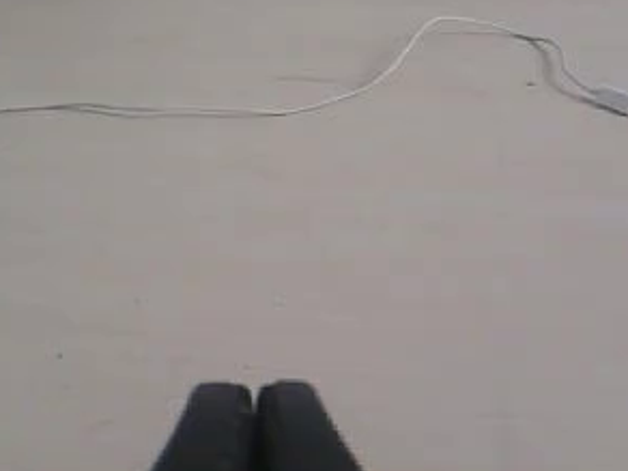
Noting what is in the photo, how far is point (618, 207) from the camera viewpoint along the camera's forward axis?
0.479 meters

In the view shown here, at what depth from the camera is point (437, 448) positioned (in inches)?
14.55

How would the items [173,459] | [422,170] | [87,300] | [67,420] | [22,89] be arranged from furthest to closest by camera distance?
1. [22,89]
2. [422,170]
3. [87,300]
4. [67,420]
5. [173,459]

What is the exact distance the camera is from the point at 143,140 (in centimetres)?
53.2

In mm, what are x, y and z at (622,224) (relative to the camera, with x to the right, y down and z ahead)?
(133, -5, 469)

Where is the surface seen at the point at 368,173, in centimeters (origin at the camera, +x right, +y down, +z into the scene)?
(2.6, -3.0, 50.5)

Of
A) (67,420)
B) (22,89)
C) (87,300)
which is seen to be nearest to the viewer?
(67,420)

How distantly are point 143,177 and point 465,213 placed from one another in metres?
0.153

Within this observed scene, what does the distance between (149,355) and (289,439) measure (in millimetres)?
312

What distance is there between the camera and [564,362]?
0.403 meters

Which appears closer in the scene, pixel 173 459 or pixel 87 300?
pixel 173 459

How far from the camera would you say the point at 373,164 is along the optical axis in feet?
1.672

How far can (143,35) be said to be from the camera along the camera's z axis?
0.628 meters

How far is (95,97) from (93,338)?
0.642 ft

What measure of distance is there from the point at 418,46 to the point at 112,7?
0.199m

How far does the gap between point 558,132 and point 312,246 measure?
15.1 centimetres

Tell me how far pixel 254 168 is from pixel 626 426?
0.213 m

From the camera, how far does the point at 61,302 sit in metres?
0.433

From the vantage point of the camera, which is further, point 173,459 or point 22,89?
point 22,89

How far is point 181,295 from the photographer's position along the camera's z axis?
434 mm

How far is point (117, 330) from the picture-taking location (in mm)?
418

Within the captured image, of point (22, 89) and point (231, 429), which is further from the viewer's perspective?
point (22, 89)

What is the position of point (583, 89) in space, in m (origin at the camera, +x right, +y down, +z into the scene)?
(0.141, -0.077, 0.564)
